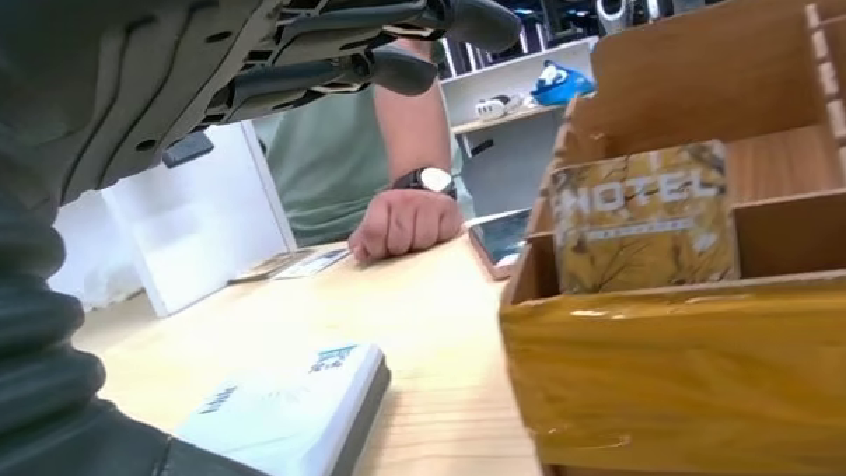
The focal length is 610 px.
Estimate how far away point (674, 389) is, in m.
0.160
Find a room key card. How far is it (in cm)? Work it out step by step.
Location: (646, 213)
Edges: (552, 231), (732, 208)
Span in the image = sqrt((732 - 552)^2 + (231 - 208)^2) = 181 px
Real span ≈ 5.3 cm
Depth = focal length * real span / span in the image = 610 * 5.3 / 181 = 17.9 cm
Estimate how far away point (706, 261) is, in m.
0.170
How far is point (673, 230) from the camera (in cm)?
17.4
